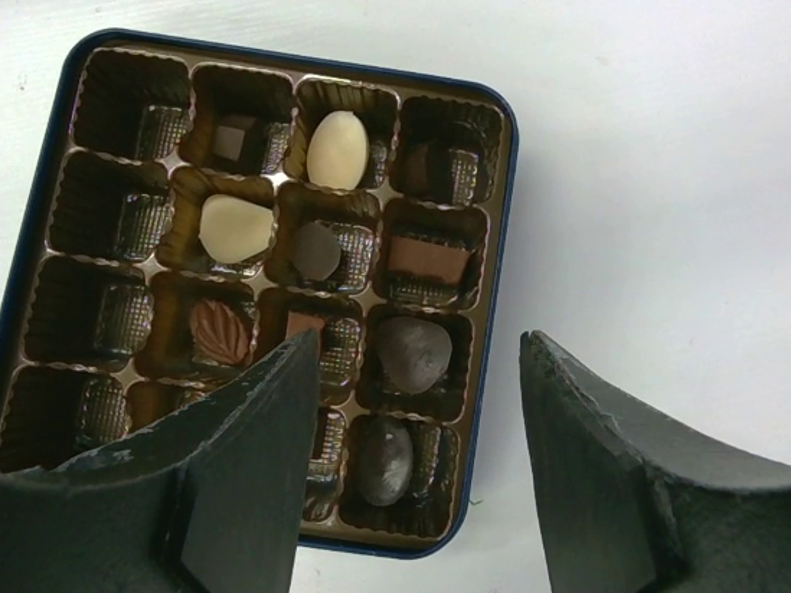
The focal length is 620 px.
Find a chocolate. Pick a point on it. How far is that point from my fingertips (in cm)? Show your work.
Where the fingertips would meet: pixel (418, 343), depth: about 15.0 cm
Chocolate: pixel (412, 341), depth: about 26.1 cm
Ahead = object depth - fingertip depth = 26.1 - 15.0 = 11.1 cm
Right of the fingertips: about -0.3 cm
Down from the fingertips: about 1.2 cm
Total distance = sqrt(ahead^2 + right^2 + down^2) = sqrt(11.1^2 + (-0.3)^2 + 1.2^2) = 11.2 cm
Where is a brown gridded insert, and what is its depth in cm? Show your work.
Pixel: (192, 123)
Opposite edges: (45, 246), (487, 330)
Apparent size = sqrt((487 - 45)^2 + (330 - 246)^2) = 450 px
Actual size: about 17.4 cm
Distance = focal length * actual size / apparent size = 620 * 17.4 / 450 = 24.0 cm
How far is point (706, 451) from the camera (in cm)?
7.7
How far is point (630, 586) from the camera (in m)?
0.07
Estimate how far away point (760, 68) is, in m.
0.31
